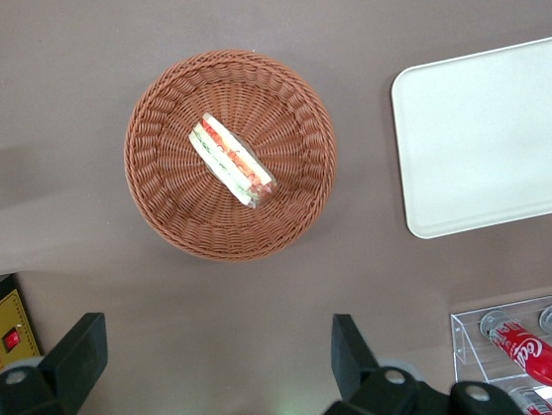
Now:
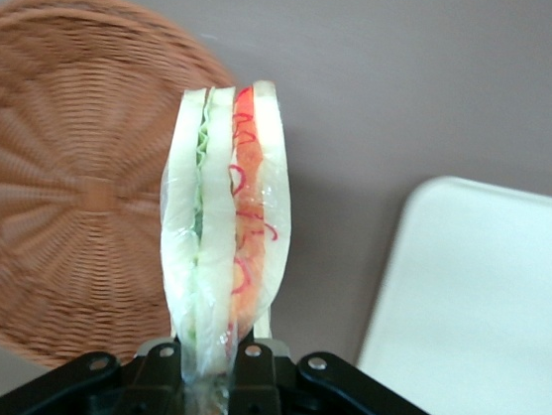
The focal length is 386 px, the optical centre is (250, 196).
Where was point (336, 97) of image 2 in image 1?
[332, 54]
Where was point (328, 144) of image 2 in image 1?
[337, 80]
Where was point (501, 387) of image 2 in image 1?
[482, 171]
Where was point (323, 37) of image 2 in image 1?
[313, 26]
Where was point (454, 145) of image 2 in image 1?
[402, 52]
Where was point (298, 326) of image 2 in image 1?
[361, 186]
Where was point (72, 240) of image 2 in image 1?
[223, 191]
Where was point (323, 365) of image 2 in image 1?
on the gripper
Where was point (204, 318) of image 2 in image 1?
moved
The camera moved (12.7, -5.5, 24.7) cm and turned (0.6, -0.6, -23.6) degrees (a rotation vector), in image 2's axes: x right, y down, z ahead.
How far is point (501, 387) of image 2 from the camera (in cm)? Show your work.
Same point in image 1: (482, 171)
Lens distortion: small
Without the rotation = (482, 171) rotated by (-0.6, 0.6, 23.6) degrees = (477, 271)
Shift in y = 271 - 387 = -116 px
Pixels from centre = 271 - 196 = 75 px
Depth = (focal length * move down - pixels from centre * move ahead) / shift = (386 * (-5.5) - 75 * 24.7) / (-116) = (-2123 - 1852.5) / (-116) = -3975.5 / (-116) = 34.3 cm
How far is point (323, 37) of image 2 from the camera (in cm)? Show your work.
Same point in image 1: (313, 26)
Lens distortion: small
Without the rotation = (313, 26) rotated by (-0.6, 0.6, 23.6) degrees = (379, 70)
Shift in x = 379 - 323 = 56 px
Pixels from centre = 379 - 250 = 129 px
Depth = (focal length * move right - pixels from centre * move ahead) / shift = (386 * 12.7 - 129 * 24.7) / 56 = (4902.2 - 3186.3) / 56 = 1715.9 / 56 = 30.6 cm
